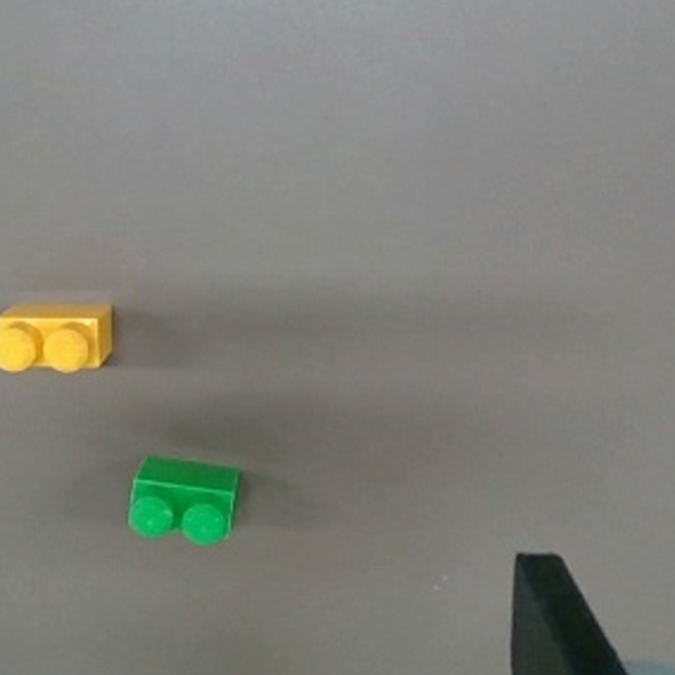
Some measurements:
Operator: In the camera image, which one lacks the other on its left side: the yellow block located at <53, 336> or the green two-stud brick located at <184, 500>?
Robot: the yellow block
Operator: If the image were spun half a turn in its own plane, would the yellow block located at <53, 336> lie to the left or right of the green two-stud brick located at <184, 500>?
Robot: right
